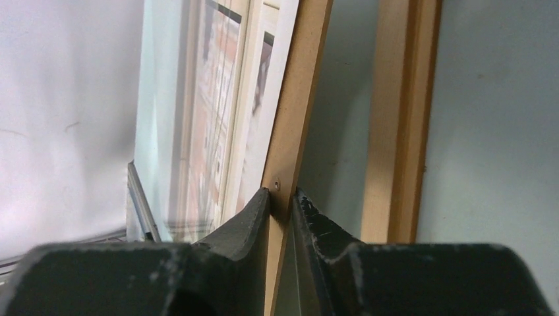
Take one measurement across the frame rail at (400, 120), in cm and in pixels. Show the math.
Real size ≈ 2.8 cm
Endpoints: (369, 118), (428, 123)
Size in the image = √((428 − 369)² + (123 − 118)²) = 59 px
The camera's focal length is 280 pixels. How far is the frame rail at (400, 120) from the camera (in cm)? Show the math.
Distance = focal length × real size ÷ size in the image = 280 × 2.8 ÷ 59 = 13.3 cm
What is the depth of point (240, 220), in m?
0.096
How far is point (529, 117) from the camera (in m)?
0.103
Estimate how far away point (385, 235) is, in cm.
14.3
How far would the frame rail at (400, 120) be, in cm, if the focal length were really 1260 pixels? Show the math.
Distance = focal length × real size ÷ size in the image = 1260 × 2.8 ÷ 59 = 59.8 cm
